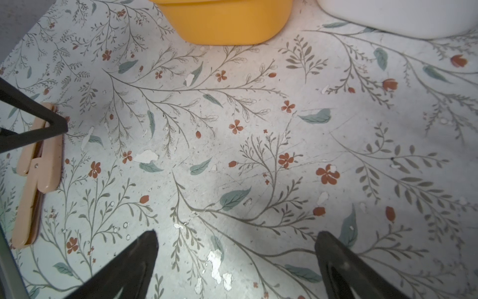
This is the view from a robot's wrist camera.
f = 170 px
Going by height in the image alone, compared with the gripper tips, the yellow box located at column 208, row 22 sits higher.
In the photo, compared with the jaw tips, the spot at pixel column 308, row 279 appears lower.
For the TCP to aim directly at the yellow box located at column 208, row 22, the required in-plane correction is 30 mm left and 117 mm up.
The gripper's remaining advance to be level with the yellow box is 138 mm.
